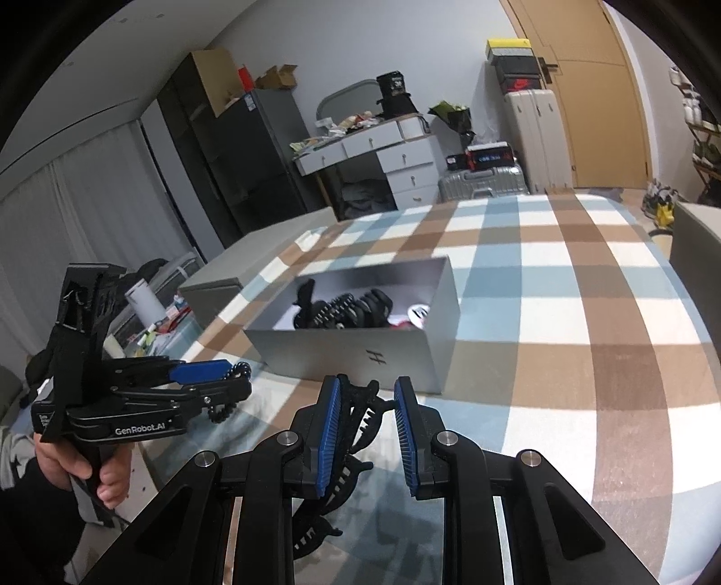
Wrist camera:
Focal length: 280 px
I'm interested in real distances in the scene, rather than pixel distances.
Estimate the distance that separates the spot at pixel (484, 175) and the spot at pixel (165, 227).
About 130.0in
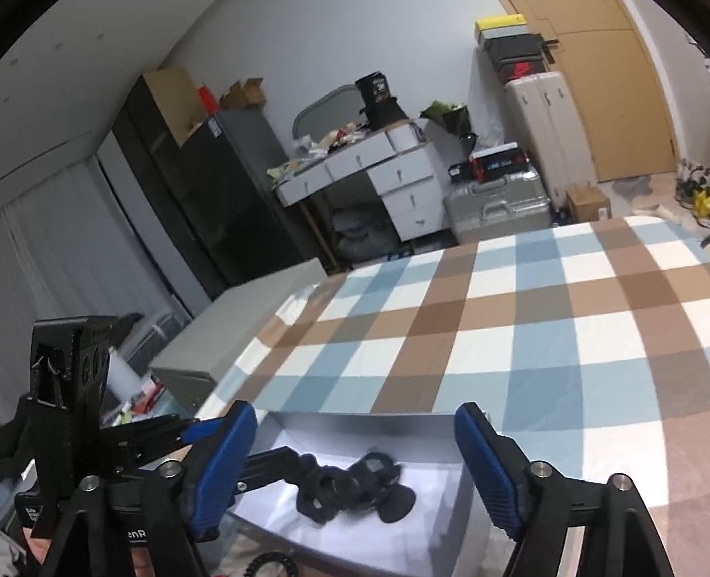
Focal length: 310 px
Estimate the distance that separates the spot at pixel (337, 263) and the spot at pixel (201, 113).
About 69.6in
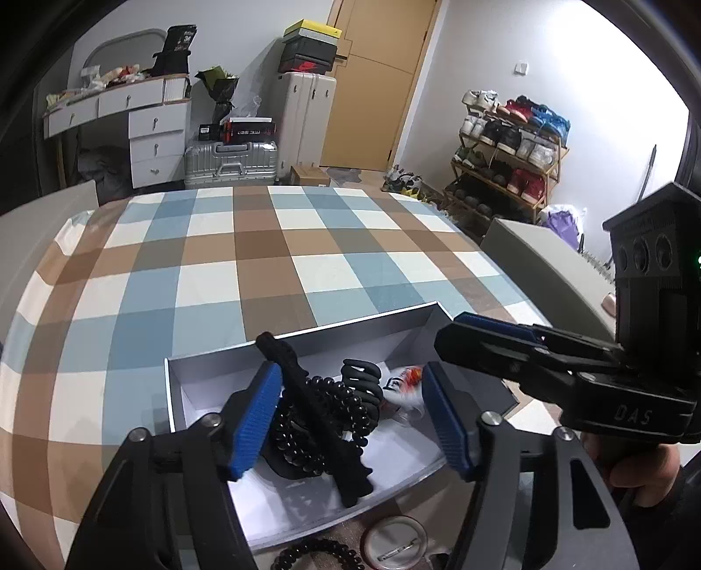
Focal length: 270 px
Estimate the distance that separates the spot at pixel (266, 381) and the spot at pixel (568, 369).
About 4.6in
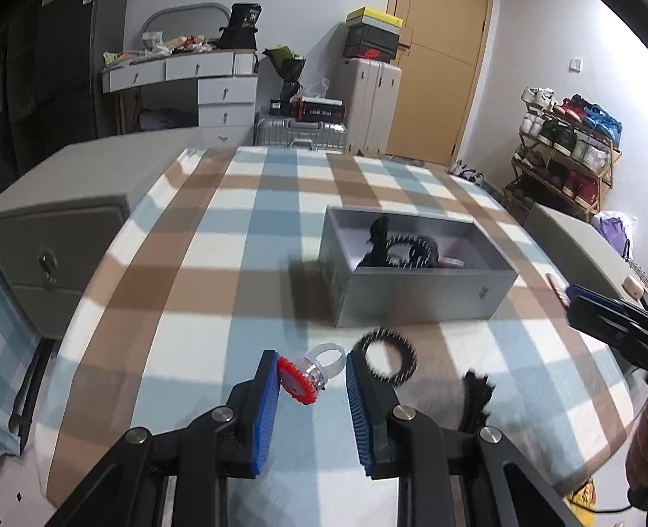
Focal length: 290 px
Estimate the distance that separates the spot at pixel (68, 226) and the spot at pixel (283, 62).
About 67.3in
